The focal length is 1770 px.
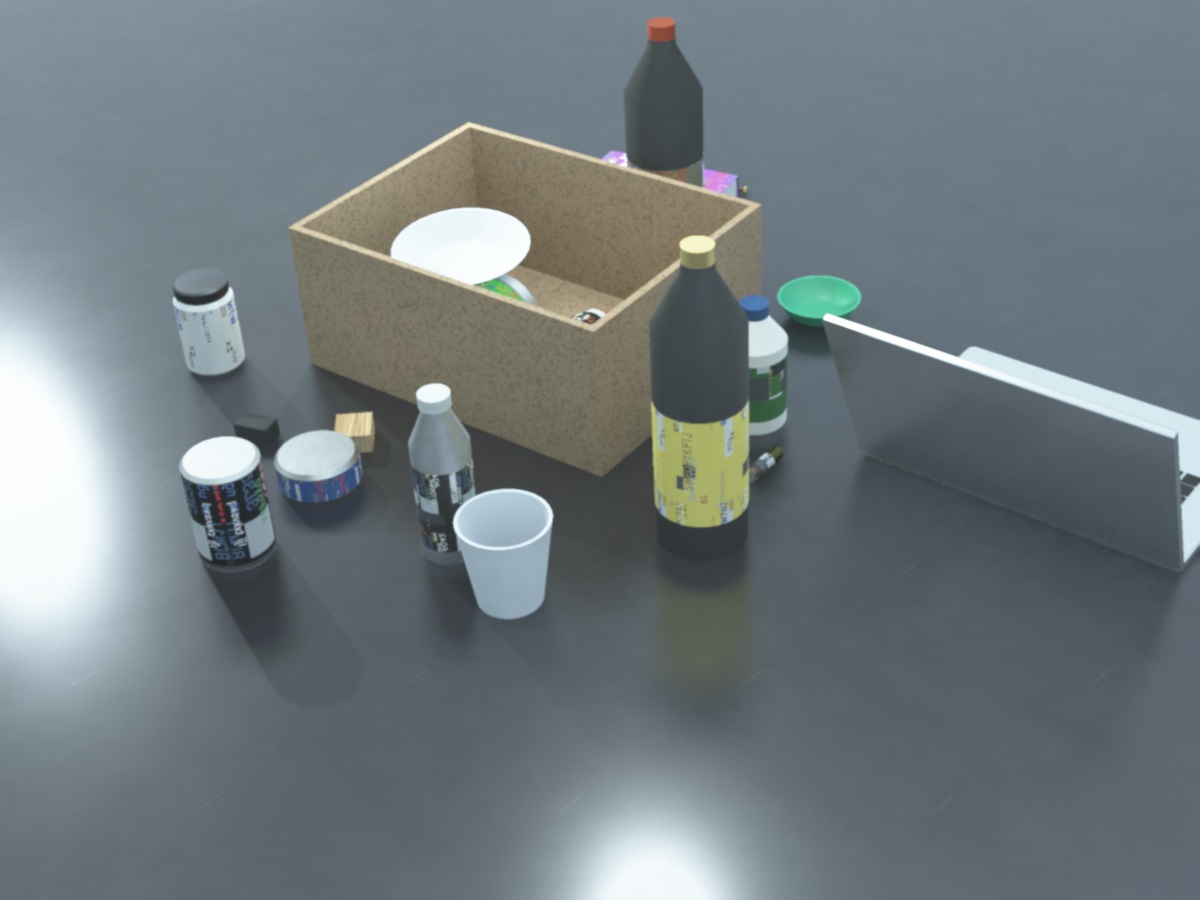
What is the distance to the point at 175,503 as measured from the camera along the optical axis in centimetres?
176.6

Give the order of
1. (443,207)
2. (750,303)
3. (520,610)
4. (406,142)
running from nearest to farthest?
(520,610), (750,303), (443,207), (406,142)

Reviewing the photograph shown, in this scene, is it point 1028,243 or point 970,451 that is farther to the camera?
point 1028,243

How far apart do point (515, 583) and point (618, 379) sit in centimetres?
26.9

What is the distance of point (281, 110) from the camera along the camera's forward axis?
253.0 centimetres

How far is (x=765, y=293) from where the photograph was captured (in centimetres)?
204.8

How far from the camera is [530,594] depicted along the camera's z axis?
1587mm

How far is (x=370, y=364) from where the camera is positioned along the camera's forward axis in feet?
6.25

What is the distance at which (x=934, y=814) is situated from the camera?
138.4 centimetres

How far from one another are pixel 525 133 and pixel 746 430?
3.137 ft

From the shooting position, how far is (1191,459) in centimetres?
172.7

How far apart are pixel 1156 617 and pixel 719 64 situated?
4.238ft

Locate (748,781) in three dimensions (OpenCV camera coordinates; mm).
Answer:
(119, 266, 1422)

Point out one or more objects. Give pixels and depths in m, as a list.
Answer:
- can (228, 504): 1.623 m

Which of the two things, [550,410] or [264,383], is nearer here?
[550,410]

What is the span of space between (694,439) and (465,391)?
1.130ft

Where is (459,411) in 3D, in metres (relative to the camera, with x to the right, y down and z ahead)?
(-0.147, -0.040, 1.854)

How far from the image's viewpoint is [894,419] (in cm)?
168.5
